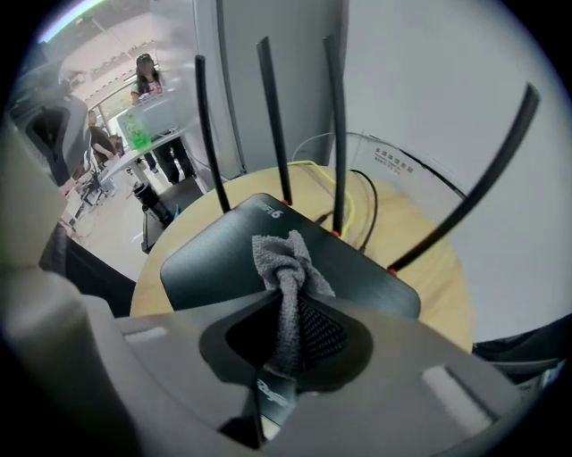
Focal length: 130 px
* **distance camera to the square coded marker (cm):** Not in the image.
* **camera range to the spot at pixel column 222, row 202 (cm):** 17.1
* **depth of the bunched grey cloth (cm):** 10.9
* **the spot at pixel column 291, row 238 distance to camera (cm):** 11.8
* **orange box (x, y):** Not in frame.
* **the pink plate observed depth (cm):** Can't see any pink plate.
